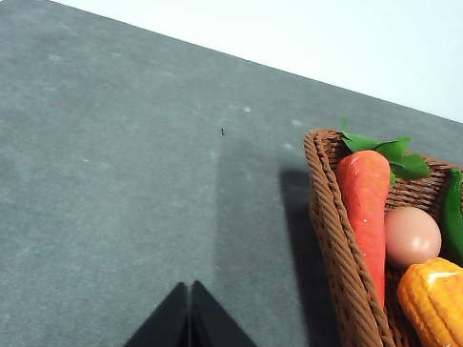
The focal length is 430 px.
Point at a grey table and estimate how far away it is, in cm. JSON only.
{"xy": [50, 198], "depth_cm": 32.1}
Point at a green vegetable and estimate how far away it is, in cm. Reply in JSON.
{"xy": [458, 226], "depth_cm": 36.3}
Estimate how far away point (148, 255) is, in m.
0.300
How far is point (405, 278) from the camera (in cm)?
28.2
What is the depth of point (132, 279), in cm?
27.9
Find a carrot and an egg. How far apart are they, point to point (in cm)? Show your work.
Carrot: pixel (367, 202), depth ≈ 32.4 cm
Egg: pixel (412, 236), depth ≈ 31.6 cm
Difference across the image ≈ 3.9 cm
Depth difference = 32.4 - 31.6 = 0.8 cm
Straight-line distance = √(difference across the image² + depth difference²) = √(3.9² + 0.8²) = 4.0 cm
